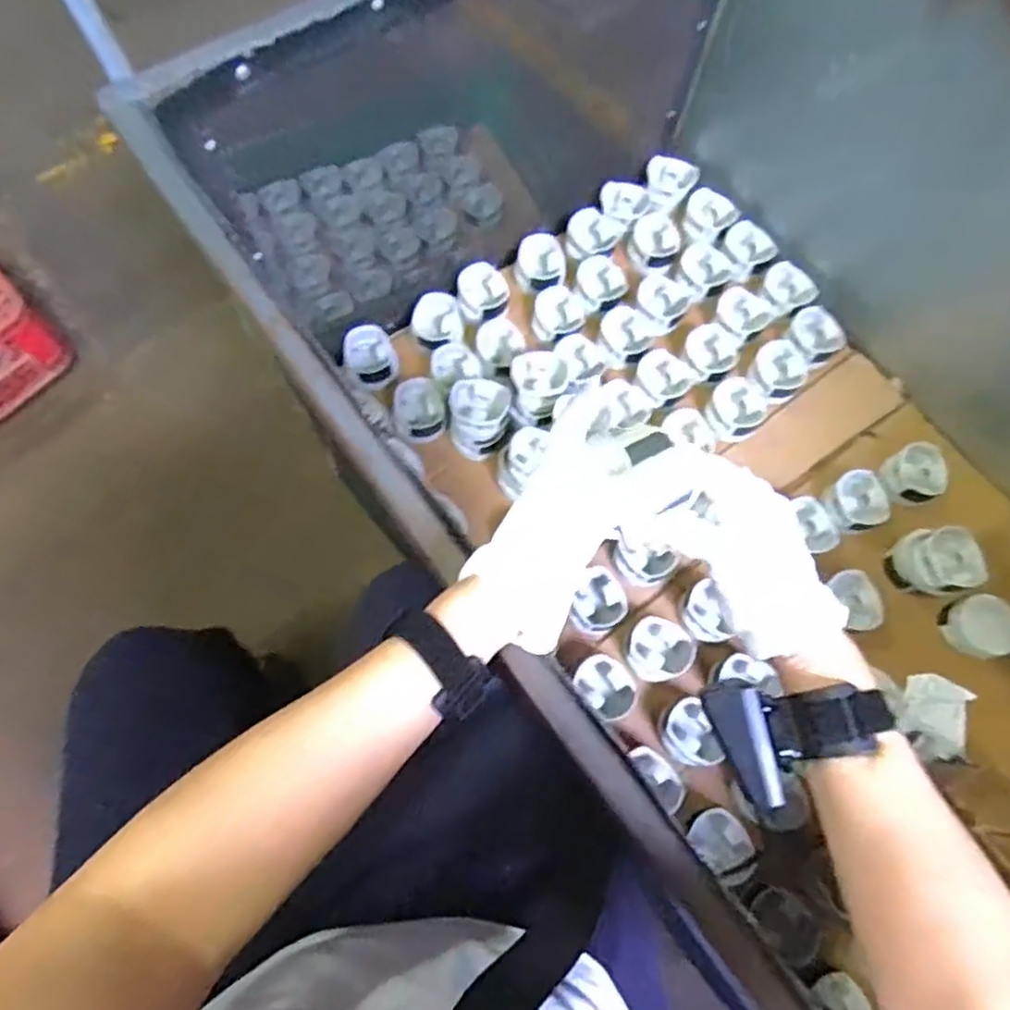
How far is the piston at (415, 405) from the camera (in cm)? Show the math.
Edge pixels: (419, 376), (419, 442)
Real size ≈ 9.3 cm
Size in the image = 442 − 376 = 66 px
Focal length ≈ 680 px
Distance = focal length × real size ÷ size in the image = 680 × 9.3 ÷ 66 = 95.8 cm
